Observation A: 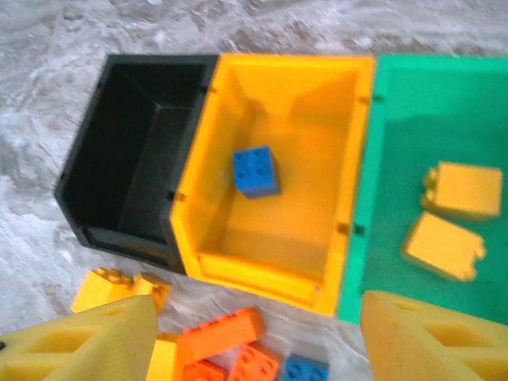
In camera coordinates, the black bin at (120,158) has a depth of 0.32 m.
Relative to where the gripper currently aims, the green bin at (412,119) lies 0.13 m right and 0.02 m up.
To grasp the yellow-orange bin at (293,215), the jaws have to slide right.
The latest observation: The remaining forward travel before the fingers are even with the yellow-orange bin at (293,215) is 0.17 m.
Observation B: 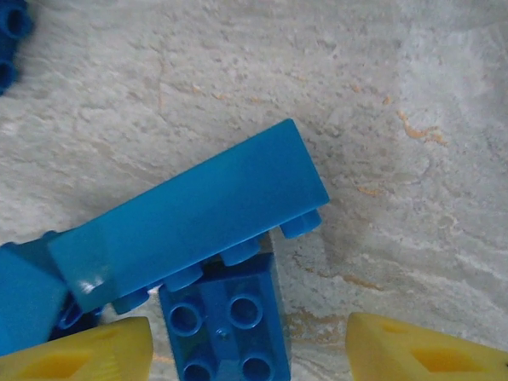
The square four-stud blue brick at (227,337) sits 0.09 m from the camera.
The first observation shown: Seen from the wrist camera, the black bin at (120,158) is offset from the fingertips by 0.14 m left.
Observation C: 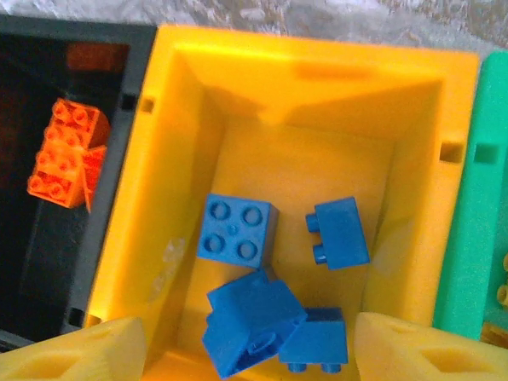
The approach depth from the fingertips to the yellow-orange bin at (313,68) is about 0.07 m.
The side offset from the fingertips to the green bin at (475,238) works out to 0.07 m right.
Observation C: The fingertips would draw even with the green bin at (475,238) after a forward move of 0.02 m.
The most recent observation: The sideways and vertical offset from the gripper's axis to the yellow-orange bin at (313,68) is 0.02 m right and 0.07 m up.
